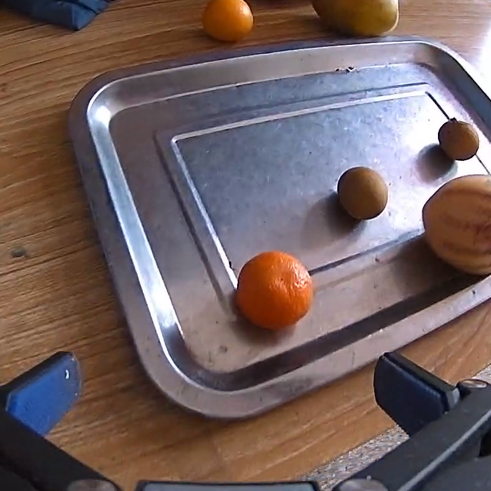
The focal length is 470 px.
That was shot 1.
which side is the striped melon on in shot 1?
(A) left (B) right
(B)
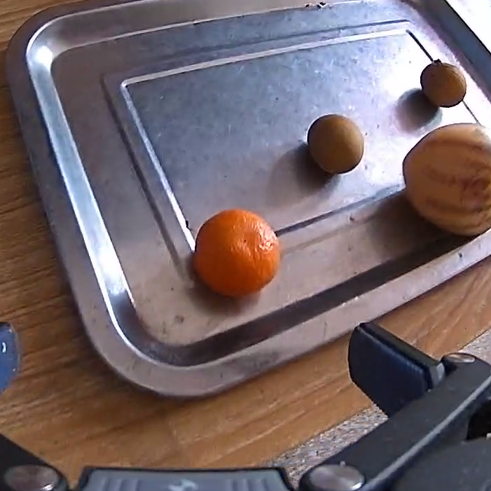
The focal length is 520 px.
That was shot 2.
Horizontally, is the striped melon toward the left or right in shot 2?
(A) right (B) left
(A)
